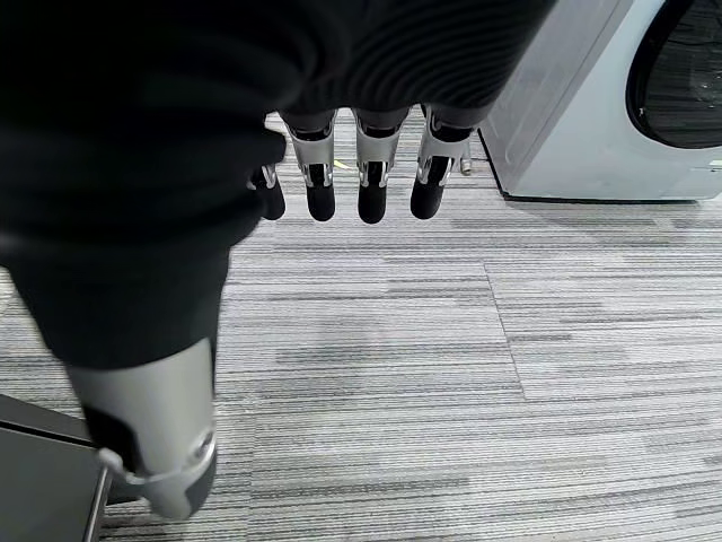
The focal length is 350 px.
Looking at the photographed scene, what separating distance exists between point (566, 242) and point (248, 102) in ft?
2.895

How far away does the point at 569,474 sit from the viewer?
20.99 inches

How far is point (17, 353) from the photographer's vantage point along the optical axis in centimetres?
58.8

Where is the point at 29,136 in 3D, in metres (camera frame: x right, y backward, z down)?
(-0.035, -0.040, -0.017)

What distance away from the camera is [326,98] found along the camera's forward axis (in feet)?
0.238

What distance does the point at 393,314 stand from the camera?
0.668 m

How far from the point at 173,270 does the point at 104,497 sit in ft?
1.145

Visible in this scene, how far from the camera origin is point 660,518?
1.665ft

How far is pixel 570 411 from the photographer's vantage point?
1.915 ft

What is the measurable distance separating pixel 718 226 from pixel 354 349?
0.917 meters

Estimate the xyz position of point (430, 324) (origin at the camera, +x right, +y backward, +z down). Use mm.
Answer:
(162, -659, 70)

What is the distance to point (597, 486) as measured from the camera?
0.527 meters

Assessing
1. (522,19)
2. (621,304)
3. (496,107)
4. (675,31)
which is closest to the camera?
(522,19)

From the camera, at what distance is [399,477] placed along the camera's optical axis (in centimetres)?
52.5

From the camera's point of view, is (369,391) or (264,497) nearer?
(264,497)

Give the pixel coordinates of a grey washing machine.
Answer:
(609, 101)

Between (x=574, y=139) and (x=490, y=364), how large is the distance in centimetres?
46.4

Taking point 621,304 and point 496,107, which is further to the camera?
point 496,107
